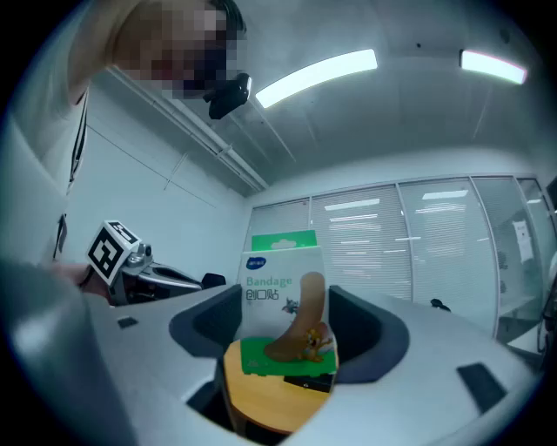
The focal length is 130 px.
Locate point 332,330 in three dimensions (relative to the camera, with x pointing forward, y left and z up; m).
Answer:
(0.080, -0.039, -0.083)

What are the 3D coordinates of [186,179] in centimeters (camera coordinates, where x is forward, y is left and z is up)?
(160.2, 133.1, 59.0)

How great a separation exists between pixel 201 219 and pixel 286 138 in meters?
1.955

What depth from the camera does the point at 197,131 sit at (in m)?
1.309

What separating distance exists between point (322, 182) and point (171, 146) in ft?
7.251

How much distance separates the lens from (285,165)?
223.3cm

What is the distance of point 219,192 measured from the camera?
80.30 inches

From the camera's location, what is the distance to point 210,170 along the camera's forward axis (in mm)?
1927

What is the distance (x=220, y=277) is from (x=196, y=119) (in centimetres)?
209.2

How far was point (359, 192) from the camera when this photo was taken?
137.0 cm

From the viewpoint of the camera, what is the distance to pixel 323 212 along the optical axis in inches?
60.41

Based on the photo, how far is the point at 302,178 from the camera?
6.249 ft

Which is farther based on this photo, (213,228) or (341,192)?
(213,228)

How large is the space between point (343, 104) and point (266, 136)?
4.526ft

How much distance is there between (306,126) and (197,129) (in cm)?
164.4

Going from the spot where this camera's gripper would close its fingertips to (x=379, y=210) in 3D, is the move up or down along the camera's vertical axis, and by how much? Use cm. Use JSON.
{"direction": "up", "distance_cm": 16.6}

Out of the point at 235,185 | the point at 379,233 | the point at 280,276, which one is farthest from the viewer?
the point at 235,185

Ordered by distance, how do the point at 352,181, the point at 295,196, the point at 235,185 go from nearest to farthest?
the point at 352,181 < the point at 295,196 < the point at 235,185

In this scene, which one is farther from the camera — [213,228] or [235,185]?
[235,185]

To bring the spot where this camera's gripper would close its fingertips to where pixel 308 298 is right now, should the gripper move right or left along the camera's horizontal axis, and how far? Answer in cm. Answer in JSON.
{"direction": "right", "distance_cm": 2.9}

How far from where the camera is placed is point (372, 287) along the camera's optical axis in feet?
3.165

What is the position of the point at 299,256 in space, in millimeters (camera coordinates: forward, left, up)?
(104, -16, -28)

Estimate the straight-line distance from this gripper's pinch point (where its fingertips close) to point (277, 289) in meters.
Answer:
0.011

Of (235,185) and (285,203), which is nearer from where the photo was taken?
(285,203)

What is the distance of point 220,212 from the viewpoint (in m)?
2.004

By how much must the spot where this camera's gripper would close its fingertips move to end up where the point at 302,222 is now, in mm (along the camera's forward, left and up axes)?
(1525, -286, 37)

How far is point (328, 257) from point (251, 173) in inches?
63.55
